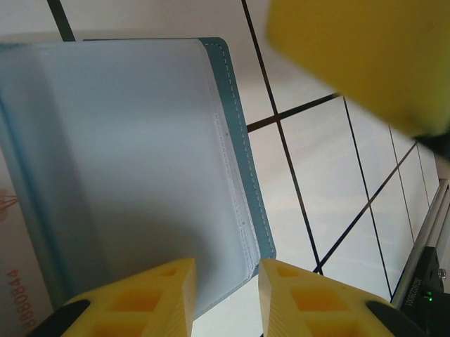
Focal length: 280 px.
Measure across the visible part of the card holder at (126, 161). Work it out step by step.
Physical span: about 8.3 cm
Opposite edges: (19, 200), (249, 145)
Span in the image = sqrt((249 - 19)^2 + (200 - 145)^2) = 236 px
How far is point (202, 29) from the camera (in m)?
0.13
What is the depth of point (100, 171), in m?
0.08
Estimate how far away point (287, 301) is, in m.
0.06
